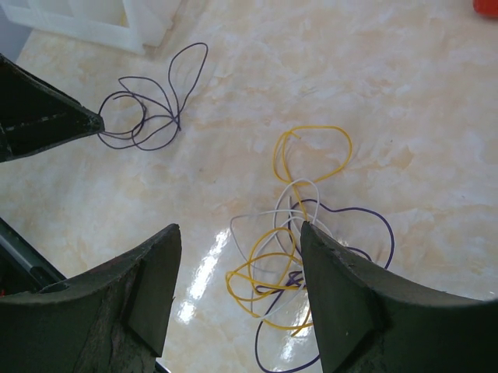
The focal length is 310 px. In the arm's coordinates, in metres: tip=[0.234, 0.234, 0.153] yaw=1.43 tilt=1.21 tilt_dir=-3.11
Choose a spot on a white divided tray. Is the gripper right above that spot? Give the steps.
White divided tray: pixel (132, 15)
Where the gripper would land: (306, 255)
Gap right in the image ≈ -0.174 m
Gap up in the image ≈ 0.274 m
Image right, in the arm's axes = (cos(yaw), sin(yaw)) = (cos(1.43), sin(1.43)) = (0.140, 0.990)
Image up, in the arm's axes = (-sin(yaw), cos(yaw)) = (-0.990, 0.140)
Move = gap right × image right + gap up × image up = -0.174 × (0.140, 0.990) + 0.274 × (-0.990, 0.140) = (-0.296, -0.134) m
Target = tip + move = (0.234, 0.234) + (-0.296, -0.134) = (-0.062, 0.100) m
Length of the move = √((-0.296)² + (-0.134)²) = 0.325 m
Lined up (within 0.02 m)? 0.325 ≥ 0.02, so no
